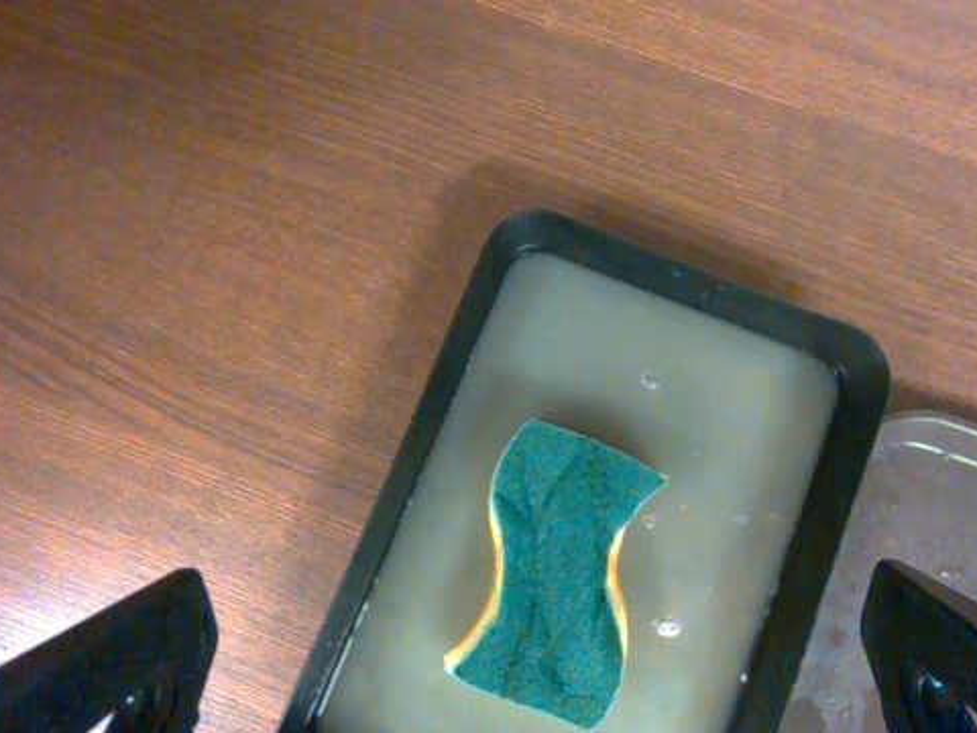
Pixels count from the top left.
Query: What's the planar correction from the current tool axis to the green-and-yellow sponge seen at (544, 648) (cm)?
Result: It's 0.1 centimetres right and 15.3 centimetres down.
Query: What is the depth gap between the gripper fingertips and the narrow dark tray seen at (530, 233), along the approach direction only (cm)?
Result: Close to 24.3 centimetres.
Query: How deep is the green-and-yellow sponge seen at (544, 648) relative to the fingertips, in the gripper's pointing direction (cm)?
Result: Approx. 12.4 centimetres.
